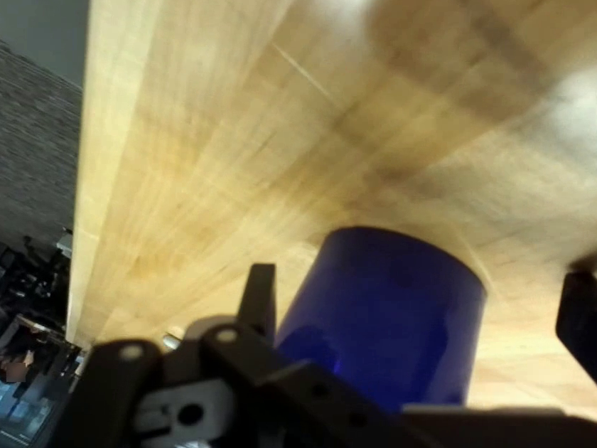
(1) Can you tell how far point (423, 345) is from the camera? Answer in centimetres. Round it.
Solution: 16
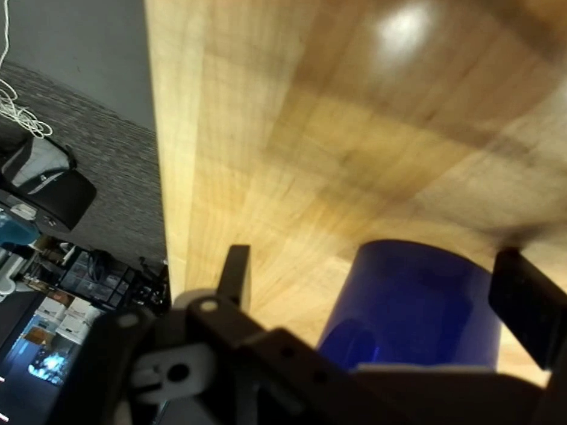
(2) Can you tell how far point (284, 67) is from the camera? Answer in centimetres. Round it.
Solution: 12
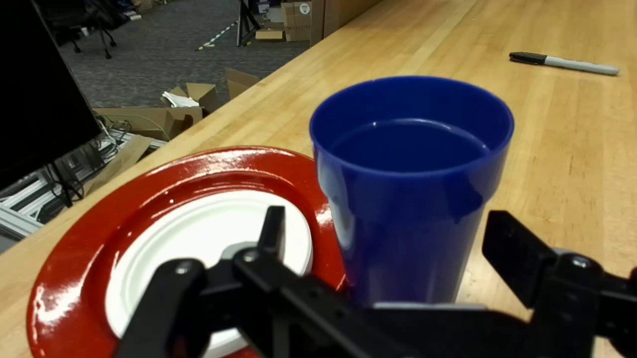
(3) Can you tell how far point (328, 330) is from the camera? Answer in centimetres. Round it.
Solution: 8
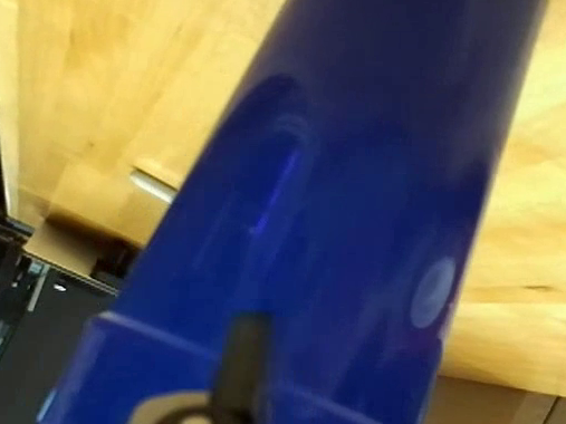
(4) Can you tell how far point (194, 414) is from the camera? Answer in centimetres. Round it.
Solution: 12
